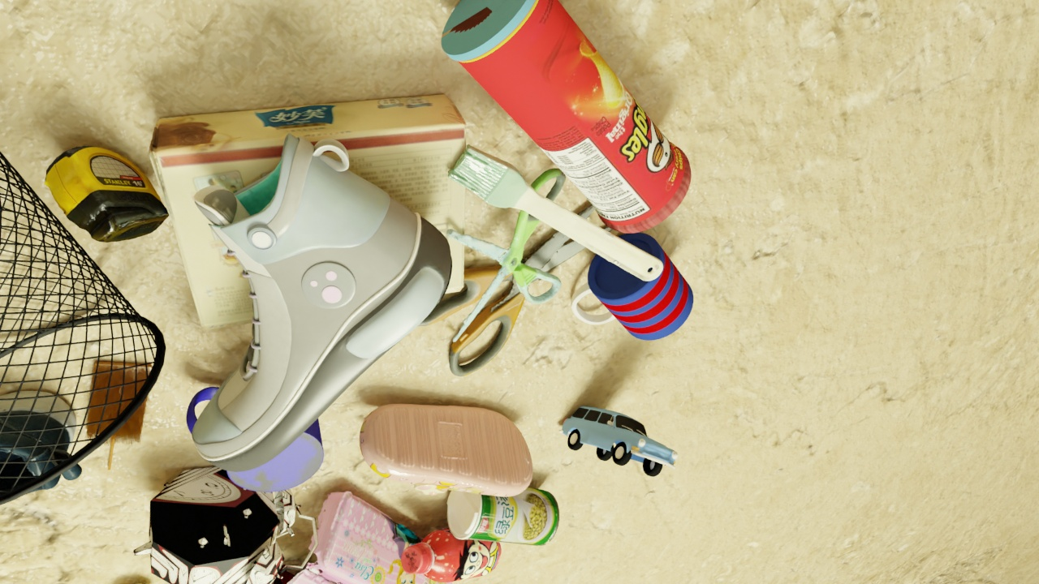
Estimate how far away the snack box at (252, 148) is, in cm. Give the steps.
Edge pixels: (164, 201), (465, 201)
Actual size across the line of sight: about 22.7 cm
Apparent size = 465 - 164 = 301 px
Focal length: about 740 px
Distance = focal length * actual size / apparent size = 740 * 22.7 / 301 = 55.8 cm
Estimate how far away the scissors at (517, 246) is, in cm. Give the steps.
Edge pixels: (558, 169), (453, 340)
Actual size across the line of sight: about 17.0 cm
Apparent size = sqrt((558 - 453)^2 + (340 - 169)^2) = 201 px
Distance = focal length * actual size / apparent size = 740 * 17.0 / 201 = 62.6 cm
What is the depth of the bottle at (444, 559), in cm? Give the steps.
Edge pixels: (405, 547), (493, 569)
Actual size across the line of sight: about 10.5 cm
Apparent size = sqrt((493 - 405)^2 + (569 - 547)^2) = 91 px
Distance = focal length * actual size / apparent size = 740 * 10.5 / 91 = 85.4 cm
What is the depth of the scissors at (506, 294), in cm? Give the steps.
Edge pixels: (586, 204), (451, 371)
Actual size across the line of sight: about 20.2 cm
Apparent size = sqrt((586 - 451)^2 + (371 - 204)^2) = 215 px
Distance = focal length * actual size / apparent size = 740 * 20.2 / 215 = 69.5 cm
